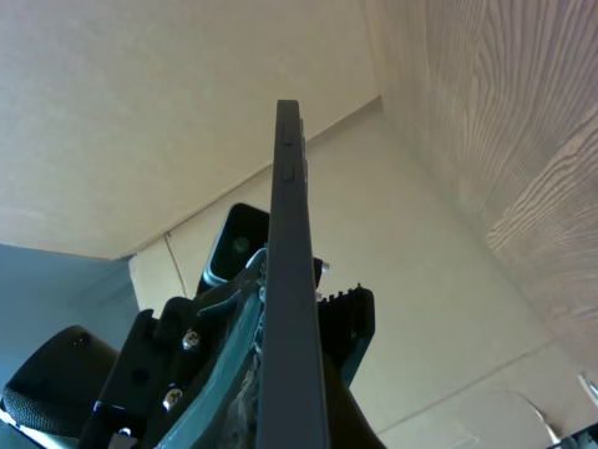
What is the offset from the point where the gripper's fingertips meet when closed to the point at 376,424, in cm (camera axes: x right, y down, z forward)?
(15.8, 37.3, 72.6)

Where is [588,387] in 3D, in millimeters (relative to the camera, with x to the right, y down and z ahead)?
(535, 300, 736)

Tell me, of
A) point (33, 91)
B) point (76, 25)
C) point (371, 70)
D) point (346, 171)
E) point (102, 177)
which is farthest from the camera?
point (346, 171)

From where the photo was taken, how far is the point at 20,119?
539 millimetres

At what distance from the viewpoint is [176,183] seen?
0.85 meters

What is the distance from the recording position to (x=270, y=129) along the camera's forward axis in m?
0.83

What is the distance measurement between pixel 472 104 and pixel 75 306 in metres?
3.82

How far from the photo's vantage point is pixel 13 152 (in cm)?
58.3

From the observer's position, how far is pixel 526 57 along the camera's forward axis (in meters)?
0.33

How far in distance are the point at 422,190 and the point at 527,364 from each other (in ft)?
1.35

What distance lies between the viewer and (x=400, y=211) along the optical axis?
920 mm

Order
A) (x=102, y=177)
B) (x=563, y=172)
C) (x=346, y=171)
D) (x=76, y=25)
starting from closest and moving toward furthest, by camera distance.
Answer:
(x=563, y=172), (x=76, y=25), (x=102, y=177), (x=346, y=171)

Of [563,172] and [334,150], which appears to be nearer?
[563,172]

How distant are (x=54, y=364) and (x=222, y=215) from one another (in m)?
0.92

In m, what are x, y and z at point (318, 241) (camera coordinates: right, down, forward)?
(0.046, 0.039, 0.958)

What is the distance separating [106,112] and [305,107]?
376 mm

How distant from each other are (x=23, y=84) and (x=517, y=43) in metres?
0.55

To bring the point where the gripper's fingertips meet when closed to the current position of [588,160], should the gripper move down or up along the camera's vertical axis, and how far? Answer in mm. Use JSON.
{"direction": "up", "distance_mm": 89}

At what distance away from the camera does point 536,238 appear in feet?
1.81

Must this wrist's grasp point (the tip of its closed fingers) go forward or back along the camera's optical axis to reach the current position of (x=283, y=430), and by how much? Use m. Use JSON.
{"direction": "back", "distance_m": 0.039}

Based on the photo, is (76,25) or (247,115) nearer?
(76,25)

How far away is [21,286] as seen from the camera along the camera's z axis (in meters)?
3.23

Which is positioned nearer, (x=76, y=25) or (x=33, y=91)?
(x=76, y=25)

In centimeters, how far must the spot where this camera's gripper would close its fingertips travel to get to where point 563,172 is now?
39.7

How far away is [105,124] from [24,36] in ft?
0.58

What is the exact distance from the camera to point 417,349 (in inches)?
32.99

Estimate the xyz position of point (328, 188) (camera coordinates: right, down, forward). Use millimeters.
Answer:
(71, -86, 980)
